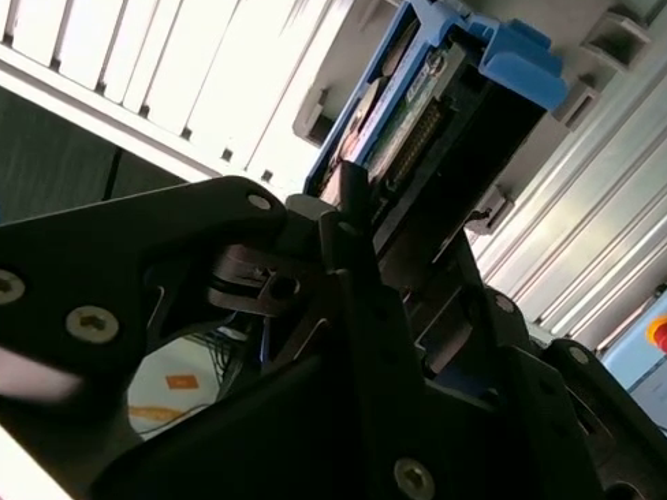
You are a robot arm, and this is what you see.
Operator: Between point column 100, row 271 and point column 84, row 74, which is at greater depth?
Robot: Point column 84, row 74
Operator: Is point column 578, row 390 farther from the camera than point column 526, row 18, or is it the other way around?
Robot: Point column 526, row 18
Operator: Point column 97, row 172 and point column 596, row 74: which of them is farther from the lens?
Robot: Point column 97, row 172
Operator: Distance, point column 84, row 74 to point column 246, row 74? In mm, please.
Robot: 140 mm
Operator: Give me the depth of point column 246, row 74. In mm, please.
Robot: 456 mm
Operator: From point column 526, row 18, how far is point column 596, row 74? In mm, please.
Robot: 74 mm
